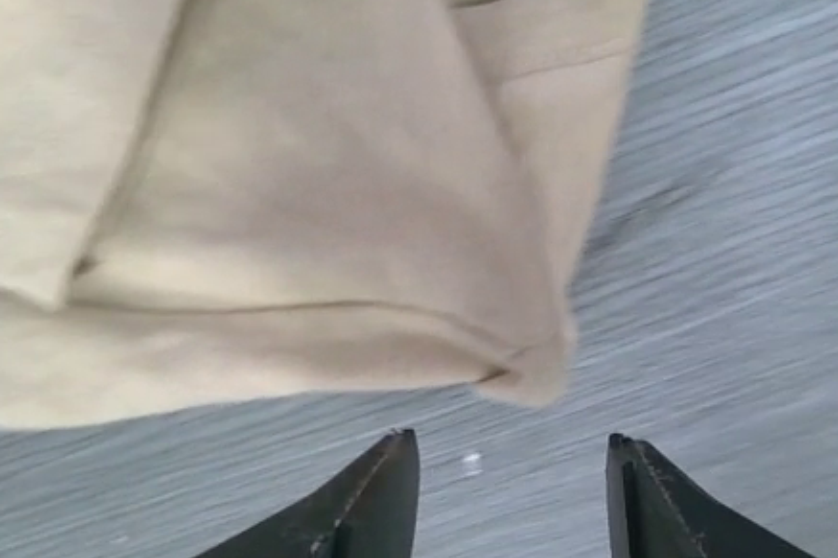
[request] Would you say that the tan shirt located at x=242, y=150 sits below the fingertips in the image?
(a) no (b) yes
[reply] a
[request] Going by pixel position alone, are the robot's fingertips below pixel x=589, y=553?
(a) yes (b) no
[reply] b
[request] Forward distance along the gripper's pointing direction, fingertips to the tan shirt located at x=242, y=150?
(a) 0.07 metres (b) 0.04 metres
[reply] a
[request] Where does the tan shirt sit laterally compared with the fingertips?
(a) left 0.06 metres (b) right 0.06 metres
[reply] a
